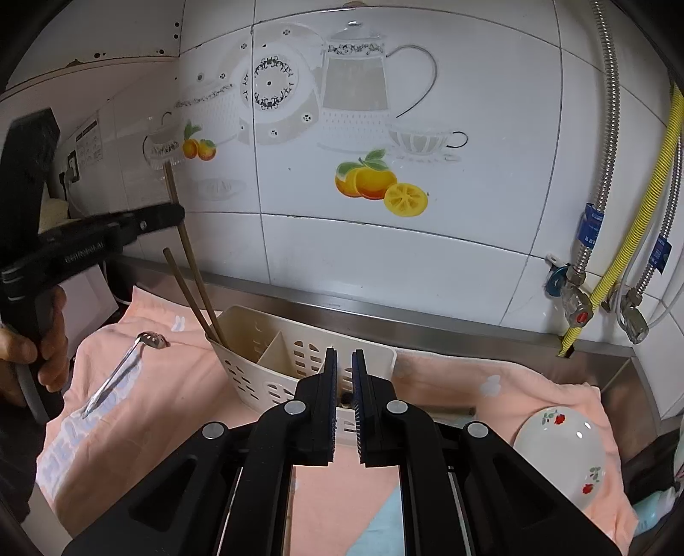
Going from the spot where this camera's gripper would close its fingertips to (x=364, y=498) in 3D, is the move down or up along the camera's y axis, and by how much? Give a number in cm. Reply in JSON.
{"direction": "down", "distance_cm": 20.6}

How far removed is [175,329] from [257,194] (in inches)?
12.38

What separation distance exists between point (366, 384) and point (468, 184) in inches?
9.03

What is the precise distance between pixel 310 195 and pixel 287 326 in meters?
0.15

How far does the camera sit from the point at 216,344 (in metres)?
0.25

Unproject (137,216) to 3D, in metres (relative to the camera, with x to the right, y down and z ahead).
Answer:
(-0.138, -0.051, 0.133)

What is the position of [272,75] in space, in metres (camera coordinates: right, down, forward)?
(-0.074, -0.232, 0.205)

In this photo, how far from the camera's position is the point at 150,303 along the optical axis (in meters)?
0.46

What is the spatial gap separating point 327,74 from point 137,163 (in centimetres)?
35.6

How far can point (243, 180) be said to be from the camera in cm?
29.2

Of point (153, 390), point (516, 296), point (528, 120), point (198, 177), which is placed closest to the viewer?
point (528, 120)

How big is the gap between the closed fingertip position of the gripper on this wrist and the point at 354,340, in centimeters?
13.1

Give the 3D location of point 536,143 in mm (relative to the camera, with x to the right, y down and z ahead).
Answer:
(193, -146, 176)

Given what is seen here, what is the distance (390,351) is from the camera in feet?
0.81

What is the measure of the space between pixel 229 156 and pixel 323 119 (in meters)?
0.13

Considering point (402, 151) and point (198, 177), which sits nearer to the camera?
point (402, 151)

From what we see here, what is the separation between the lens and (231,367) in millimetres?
267

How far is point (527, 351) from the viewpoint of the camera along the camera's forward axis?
11.44 inches

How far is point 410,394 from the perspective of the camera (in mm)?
353

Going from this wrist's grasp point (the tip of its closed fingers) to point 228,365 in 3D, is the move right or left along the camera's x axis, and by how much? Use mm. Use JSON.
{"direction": "left", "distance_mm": 128}

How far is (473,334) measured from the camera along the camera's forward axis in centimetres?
30.4

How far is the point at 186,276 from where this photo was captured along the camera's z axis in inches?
15.61

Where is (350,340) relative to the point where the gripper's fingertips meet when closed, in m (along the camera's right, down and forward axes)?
(0.008, 0.013, 0.132)

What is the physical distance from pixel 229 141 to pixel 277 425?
12.59 inches

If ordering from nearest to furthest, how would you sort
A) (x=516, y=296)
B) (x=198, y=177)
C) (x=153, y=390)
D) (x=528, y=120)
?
1. (x=528, y=120)
2. (x=516, y=296)
3. (x=198, y=177)
4. (x=153, y=390)

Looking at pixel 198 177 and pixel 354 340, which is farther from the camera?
pixel 198 177

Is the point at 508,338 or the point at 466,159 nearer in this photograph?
the point at 466,159
